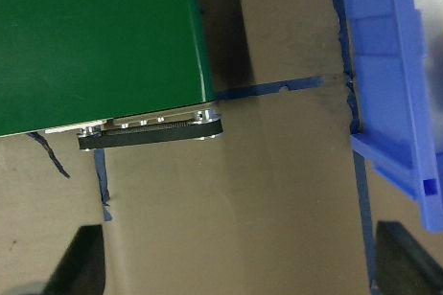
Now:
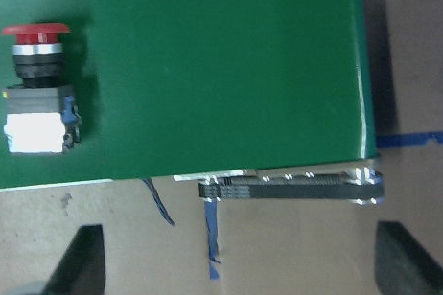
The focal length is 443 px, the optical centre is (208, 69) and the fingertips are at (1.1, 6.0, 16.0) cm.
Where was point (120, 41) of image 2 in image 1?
out of view
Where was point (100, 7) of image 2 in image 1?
out of view
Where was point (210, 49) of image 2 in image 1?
[71, 18]
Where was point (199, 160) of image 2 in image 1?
[67, 114]
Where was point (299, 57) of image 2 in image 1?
[143, 21]
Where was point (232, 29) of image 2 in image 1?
[87, 0]
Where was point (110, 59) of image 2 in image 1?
out of view
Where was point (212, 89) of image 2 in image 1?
[74, 53]
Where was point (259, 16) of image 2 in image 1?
out of view
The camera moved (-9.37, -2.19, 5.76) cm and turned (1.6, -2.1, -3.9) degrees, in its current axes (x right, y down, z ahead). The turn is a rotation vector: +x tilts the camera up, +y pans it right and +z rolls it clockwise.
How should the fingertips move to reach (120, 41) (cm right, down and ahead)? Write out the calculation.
Match in image 1: out of view, so can't triangulate
Depth by eye ≈ 29.0 cm
Right of the camera = (x - centre x) * depth / focal length = (120 - 208) * 29.0 / 443 = -5.8 cm
Down from the camera = (y - centre y) * depth / focal length = (41 - 69) * 29.0 / 443 = -1.8 cm
From the fingertips = (right, down, depth) - fingertips = (-5.8, -1.8, 29.0) - (1.1, 6.0, 16.0) = (-6.9, -7.8, 13.0) cm
Between the fingers? no
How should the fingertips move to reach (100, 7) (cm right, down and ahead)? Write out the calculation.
Match in image 1: out of view, so can't triangulate
Depth by eye ≈ 28.9 cm
Right of the camera = (x - centre x) * depth / focal length = (100 - 208) * 28.9 / 443 = -7.0 cm
Down from the camera = (y - centre y) * depth / focal length = (7 - 69) * 28.9 / 443 = -4.0 cm
From the fingertips = (right, down, depth) - fingertips = (-7.0, -4.0, 28.9) - (1.1, 6.0, 16.0) = (-8.1, -10.0, 12.9) cm
Between the fingers? no
